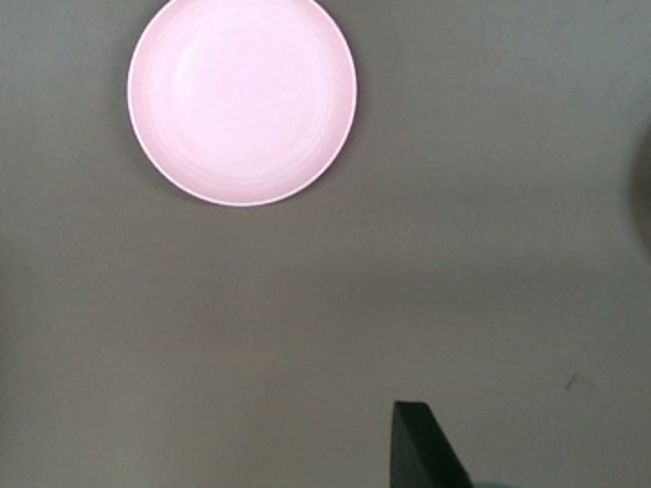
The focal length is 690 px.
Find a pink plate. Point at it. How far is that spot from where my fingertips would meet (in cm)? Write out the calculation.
Where the fingertips would meet: at (188, 443), depth: about 16.4 cm
Pink plate: at (244, 75), depth: about 62.0 cm
Ahead = object depth - fingertip depth = 62.0 - 16.4 = 45.6 cm
Right of the fingertips: about 2.2 cm
Down from the fingertips: about -15.8 cm
Distance = sqrt(ahead^2 + right^2 + down^2) = sqrt(45.6^2 + 2.2^2 + (-15.8)^2) = 48.3 cm
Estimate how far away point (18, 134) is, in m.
0.636
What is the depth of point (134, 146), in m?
0.636
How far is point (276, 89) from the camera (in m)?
0.620
